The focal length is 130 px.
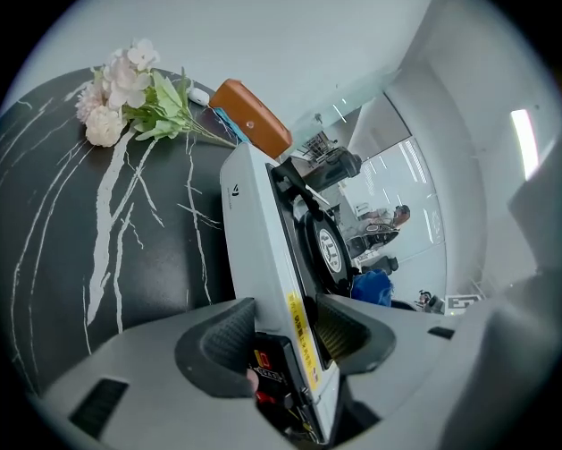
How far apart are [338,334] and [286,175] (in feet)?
0.444

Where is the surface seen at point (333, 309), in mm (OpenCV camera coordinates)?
(31, 50, 68)

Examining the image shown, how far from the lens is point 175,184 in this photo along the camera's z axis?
0.136 metres

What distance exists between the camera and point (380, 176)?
197.2 centimetres

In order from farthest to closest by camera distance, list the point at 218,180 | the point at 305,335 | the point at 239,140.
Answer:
the point at 239,140, the point at 218,180, the point at 305,335

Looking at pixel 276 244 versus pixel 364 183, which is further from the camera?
pixel 364 183

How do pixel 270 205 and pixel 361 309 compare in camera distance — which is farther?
pixel 270 205

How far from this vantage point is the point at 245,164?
11.9cm

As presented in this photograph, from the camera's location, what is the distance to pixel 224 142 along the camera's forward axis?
0.239 meters

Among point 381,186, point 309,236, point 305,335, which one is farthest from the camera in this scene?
point 381,186

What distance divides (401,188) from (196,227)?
284.3 centimetres

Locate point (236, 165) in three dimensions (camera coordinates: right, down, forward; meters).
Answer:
(-0.043, -0.058, 0.123)

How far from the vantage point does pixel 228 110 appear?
275mm

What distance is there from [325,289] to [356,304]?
53 mm

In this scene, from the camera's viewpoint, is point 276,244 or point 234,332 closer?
point 234,332

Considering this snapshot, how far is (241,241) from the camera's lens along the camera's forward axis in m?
0.106

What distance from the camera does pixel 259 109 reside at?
0.302 meters

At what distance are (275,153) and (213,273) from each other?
37.0cm

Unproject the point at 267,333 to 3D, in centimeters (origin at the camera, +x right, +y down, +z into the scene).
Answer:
(-1.0, 7.8, 8.1)

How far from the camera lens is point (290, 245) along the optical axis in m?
0.107

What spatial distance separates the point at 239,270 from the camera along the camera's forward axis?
103 mm

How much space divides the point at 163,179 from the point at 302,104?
5.823 feet

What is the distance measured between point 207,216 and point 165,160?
3.68 inches
